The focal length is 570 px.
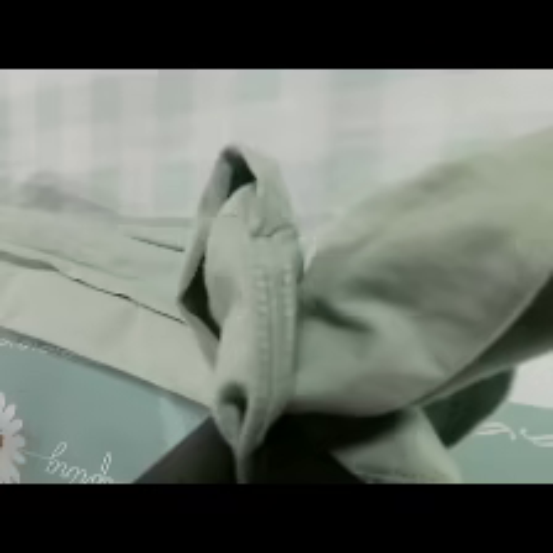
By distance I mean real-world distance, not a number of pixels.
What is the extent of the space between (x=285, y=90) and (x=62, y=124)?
240mm

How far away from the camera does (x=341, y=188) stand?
15.29 inches

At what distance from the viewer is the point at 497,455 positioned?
342 mm

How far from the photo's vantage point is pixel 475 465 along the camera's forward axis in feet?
1.145

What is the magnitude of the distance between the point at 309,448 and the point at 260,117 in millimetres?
326

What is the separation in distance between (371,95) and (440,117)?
0.049 m

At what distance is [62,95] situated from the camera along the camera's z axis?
0.535 meters

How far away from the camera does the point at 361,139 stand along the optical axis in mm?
379

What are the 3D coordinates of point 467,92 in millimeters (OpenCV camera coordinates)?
(137, -129, 341)

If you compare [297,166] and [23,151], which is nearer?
[297,166]

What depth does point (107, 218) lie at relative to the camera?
513 millimetres

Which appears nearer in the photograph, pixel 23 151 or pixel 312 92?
pixel 312 92

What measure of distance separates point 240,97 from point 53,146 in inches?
8.55

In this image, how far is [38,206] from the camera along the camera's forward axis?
56.6 centimetres

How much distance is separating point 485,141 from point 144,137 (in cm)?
27.5

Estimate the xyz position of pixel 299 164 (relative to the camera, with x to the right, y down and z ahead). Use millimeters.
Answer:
(43, -103, 405)

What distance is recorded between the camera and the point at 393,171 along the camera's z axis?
367 millimetres

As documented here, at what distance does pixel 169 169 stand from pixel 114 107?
0.085 metres

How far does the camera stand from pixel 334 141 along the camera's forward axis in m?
0.389

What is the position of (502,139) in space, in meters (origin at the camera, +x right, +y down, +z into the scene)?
(0.152, -0.098, 0.330)

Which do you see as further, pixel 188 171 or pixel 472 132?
pixel 188 171
